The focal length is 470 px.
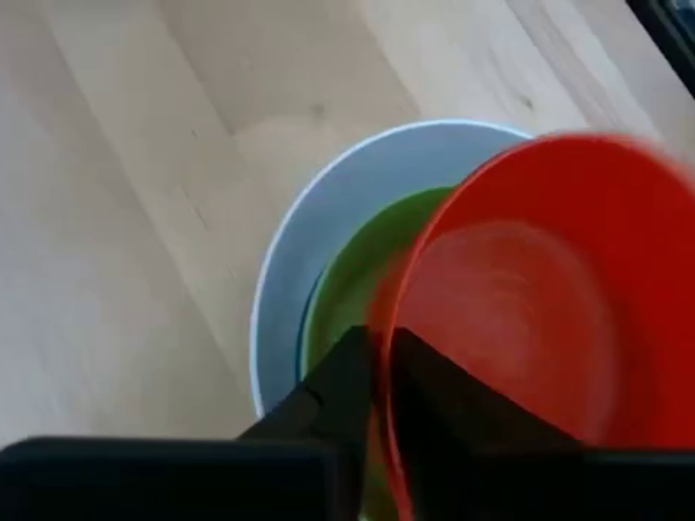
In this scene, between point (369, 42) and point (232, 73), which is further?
point (369, 42)

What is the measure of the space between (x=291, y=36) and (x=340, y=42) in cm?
2.4

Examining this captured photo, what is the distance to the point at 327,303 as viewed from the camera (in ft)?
0.460

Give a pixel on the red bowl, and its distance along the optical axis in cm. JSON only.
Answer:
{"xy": [591, 290], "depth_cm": 14.8}

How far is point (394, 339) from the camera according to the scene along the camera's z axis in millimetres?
97

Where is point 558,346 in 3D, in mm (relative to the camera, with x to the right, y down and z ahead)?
(65, 27, 145)

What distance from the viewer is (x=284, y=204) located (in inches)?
7.78

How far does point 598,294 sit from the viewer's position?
148 millimetres

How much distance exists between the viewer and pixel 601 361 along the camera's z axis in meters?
0.148

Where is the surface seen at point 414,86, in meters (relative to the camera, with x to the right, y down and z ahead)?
(0.033, -0.086, 0.233)

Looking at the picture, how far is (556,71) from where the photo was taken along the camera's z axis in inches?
10.41

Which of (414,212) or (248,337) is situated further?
(248,337)

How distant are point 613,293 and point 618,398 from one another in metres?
0.033

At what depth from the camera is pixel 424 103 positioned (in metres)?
0.232

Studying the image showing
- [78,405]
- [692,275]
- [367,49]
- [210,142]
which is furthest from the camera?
[367,49]

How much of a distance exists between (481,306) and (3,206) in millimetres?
171

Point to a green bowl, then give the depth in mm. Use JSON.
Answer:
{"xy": [351, 275], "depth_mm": 144}

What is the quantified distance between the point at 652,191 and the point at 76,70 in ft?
0.693

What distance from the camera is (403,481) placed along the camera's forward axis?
85 mm
